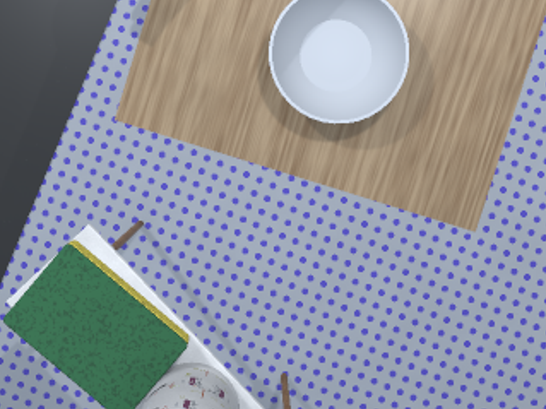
Query: The surface at (x=185, y=187) and the surface at (x=139, y=284): which one is nearer to the camera?
Result: surface at (x=139, y=284)
Query: Tell me which of the surface at (x=332, y=62) and the surface at (x=146, y=391) sits nearer to the lens.
Result: surface at (x=146, y=391)
Query: Please verify whether the lens is less than 90 cm from the sponge @ (x=96, y=329).
Result: Yes
Query: Estimate how far the surface at (x=385, y=243) lies from the sponge @ (x=96, y=329) in the physical scene. Use centimeters.
Result: 33.6
Query: Could you estimate how far the surface at (x=385, y=243) is from the camera? Use centimeters.
Result: 90.2
Query: Say the depth of the surface at (x=300, y=406). Use centimeters.
Result: 91.5
Query: Please tell me the depth of the surface at (x=60, y=349) as seen from the camera. Use centimeters.
Result: 66.3
Query: Distance from the surface at (x=332, y=62) to the surface at (x=300, y=406)? Use centimeters.
Result: 32.7
